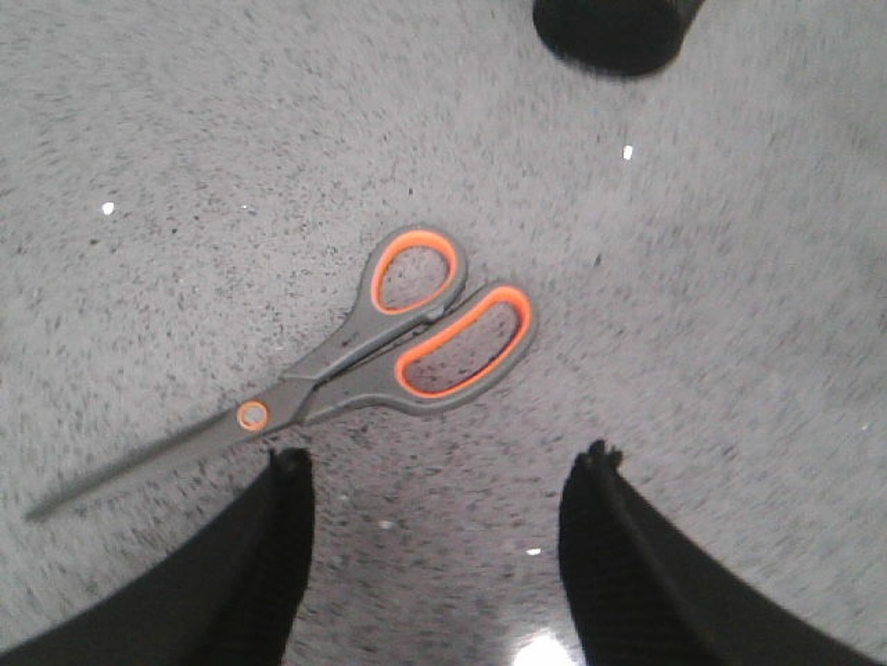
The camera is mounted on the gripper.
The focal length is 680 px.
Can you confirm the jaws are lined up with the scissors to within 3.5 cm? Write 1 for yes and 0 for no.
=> 0
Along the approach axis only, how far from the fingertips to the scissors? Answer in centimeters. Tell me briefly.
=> About 14.2 cm along the axis.
